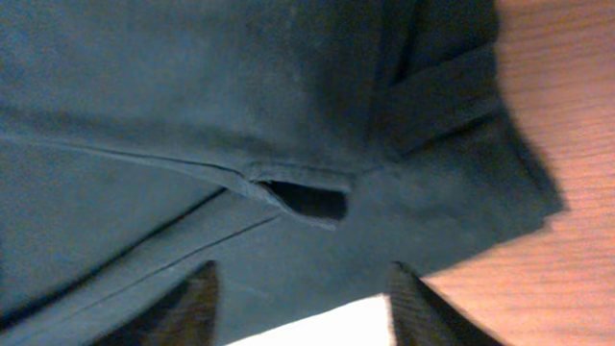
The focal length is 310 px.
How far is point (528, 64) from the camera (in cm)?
13.6
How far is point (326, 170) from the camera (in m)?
0.15
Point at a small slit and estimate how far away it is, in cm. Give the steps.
Pixel: (307, 200)
Endpoints: (301, 213), (305, 186)
Apparent span = √((305 − 301)² + (213 − 186)²) = 27 px
Actual span ≈ 1.3 cm
Depth = focal length × actual span / apparent span = 310 × 1.3 / 27 = 14.9 cm
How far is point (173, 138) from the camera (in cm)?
15.5
